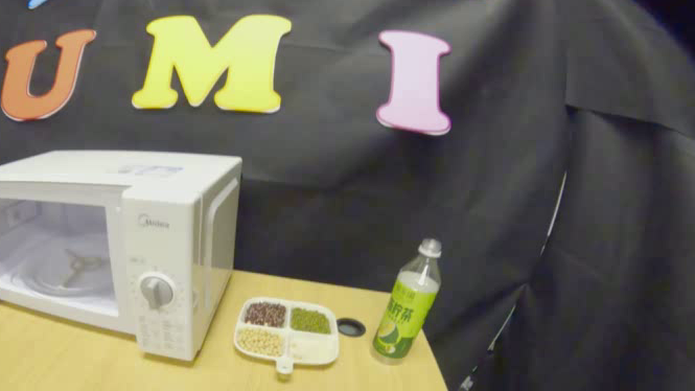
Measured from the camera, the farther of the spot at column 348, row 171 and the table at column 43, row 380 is the spot at column 348, row 171.
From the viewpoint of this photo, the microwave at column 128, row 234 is 281 mm away.
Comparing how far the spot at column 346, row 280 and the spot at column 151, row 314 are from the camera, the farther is the spot at column 346, row 280.
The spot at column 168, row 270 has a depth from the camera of 297 mm.
